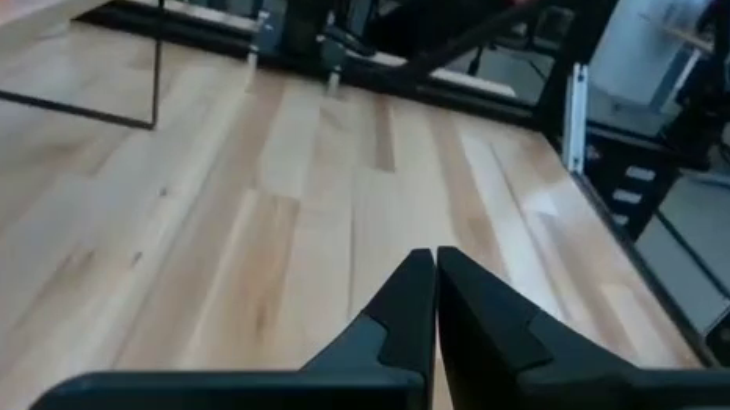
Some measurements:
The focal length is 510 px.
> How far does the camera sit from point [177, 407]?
3.7cm
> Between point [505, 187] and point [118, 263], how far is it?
37.7cm
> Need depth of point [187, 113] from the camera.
50.4cm
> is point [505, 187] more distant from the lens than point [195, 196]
yes
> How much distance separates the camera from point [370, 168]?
50.0cm
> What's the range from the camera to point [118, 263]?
32.2cm
